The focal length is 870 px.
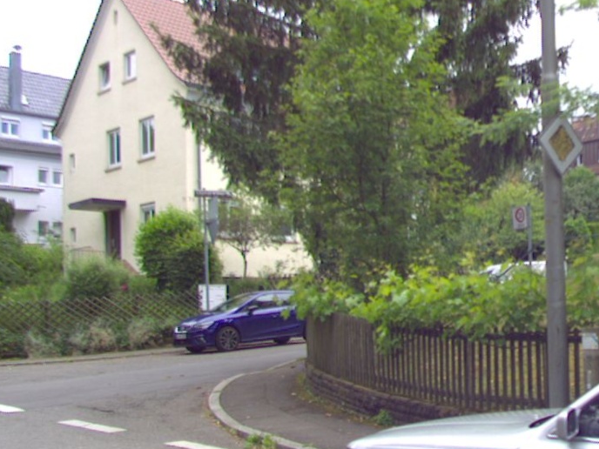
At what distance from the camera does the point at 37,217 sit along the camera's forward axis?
50684 mm

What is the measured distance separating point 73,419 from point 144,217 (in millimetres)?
21045

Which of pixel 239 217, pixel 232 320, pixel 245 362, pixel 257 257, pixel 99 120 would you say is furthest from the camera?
pixel 99 120

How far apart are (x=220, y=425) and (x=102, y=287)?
15.1 meters

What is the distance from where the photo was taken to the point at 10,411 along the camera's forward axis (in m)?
13.1

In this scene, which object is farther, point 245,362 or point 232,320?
point 232,320

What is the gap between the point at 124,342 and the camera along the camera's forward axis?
78.3 ft

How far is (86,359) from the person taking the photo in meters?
22.4

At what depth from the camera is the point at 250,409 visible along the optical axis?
11639mm

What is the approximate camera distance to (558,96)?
7.33m

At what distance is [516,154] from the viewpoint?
1511cm

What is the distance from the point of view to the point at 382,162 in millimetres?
12731

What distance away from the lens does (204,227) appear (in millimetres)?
25108

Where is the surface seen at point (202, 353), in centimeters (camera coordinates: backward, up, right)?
(-2257, -318, -236)

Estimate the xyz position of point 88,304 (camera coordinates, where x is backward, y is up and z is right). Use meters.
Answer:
(-23.91, -2.05, -5.33)

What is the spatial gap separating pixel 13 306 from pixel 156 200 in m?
8.71

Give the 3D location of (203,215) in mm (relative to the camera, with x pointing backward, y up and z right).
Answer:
(-27563, 246, -2804)

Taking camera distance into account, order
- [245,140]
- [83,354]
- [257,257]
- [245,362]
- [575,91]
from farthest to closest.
[257,257], [83,354], [245,362], [245,140], [575,91]

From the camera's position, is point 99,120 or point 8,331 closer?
point 8,331

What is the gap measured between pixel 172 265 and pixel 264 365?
9209 mm

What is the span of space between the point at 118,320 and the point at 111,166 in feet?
37.9

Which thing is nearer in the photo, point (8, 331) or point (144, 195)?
point (8, 331)

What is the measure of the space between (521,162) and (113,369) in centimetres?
939
